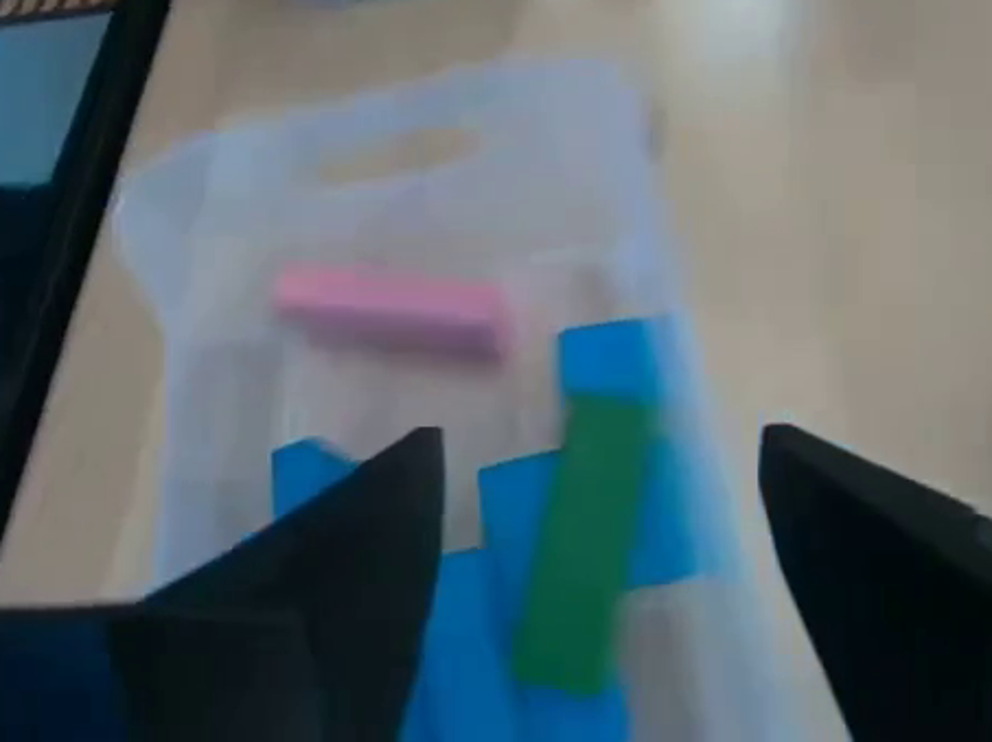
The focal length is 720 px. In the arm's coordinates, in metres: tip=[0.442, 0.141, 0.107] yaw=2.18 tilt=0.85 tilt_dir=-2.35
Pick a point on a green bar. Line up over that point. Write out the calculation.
Green bar: pixel (585, 532)
Where the gripper would land: (638, 567)
Error right in the image ≈ -0.012 m
Error up in the image ≈ 0.009 m
Image right, in the arm's axes = (cos(yaw), sin(yaw)) = (cos(2.18), sin(2.18)) = (-0.572, 0.820)
Image up, in the arm's axes = (-sin(yaw), cos(yaw)) = (-0.820, -0.572)
Move = error right × image right + error up × image up = -0.012 × (-0.572, 0.820) + 0.009 × (-0.820, -0.572) = (-0.001, -0.015) m
Goal = tip + move = (0.442, 0.141) + (-0.001, -0.015) = (0.441, 0.126) m
Length of the move = √((-0.001)² + (-0.015)²) = 0.015 m
Lined up before the move (within 0.02 m)? 0.015 < 0.02, so yes
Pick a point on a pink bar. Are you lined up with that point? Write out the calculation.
Pink bar: pixel (388, 309)
Where the gripper would land: (638, 567)
Error right in the image ≈ -0.071 m
Error up in the image ≈ 0.079 m
Image right, in the arm's axes = (cos(yaw), sin(yaw)) = (cos(2.18), sin(2.18)) = (-0.572, 0.820)
Image up, in the arm's axes = (-sin(yaw), cos(yaw)) = (-0.820, -0.572)
Move = error right × image right + error up × image up = -0.071 × (-0.572, 0.820) + 0.079 × (-0.820, -0.572) = (-0.024, -0.103) m
Goal = tip + move = (0.442, 0.141) + (-0.024, -0.103) = (0.418, 0.038) m
Length of the move = √((-0.024)² + (-0.103)²) = 0.106 m
Lined up (within 0.02 m)? 0.106 ≥ 0.02, so no
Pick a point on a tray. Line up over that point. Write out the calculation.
Tray: pixel (204, 174)
Where the gripper would land: (638, 567)
Error right in the image ≈ -0.170 m
Error up in the image ≈ 0.167 m
Image right, in the arm's axes = (cos(yaw), sin(yaw)) = (cos(2.18), sin(2.18)) = (-0.572, 0.820)
Image up, in the arm's axes = (-sin(yaw), cos(yaw)) = (-0.820, -0.572)
Move = error right × image right + error up × image up = -0.170 × (-0.572, 0.820) + 0.167 × (-0.820, -0.572) = (-0.040, -0.235) m
Goal = tip + move = (0.442, 0.141) + (-0.040, -0.235) = (0.402, -0.094) m
Length of the move = √((-0.040)² + (-0.235)²) = 0.238 m
Lined up before the move (within 0.02 m)? 0.238 ≥ 0.02, so no
